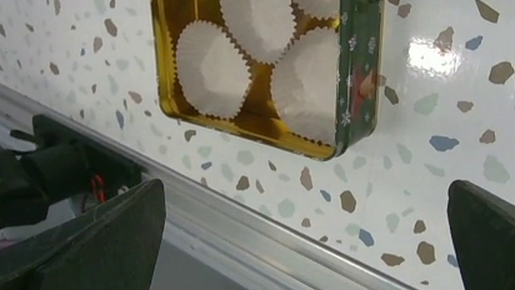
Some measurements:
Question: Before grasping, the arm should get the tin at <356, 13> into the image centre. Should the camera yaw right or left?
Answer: right

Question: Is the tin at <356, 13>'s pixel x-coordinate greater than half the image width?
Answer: yes

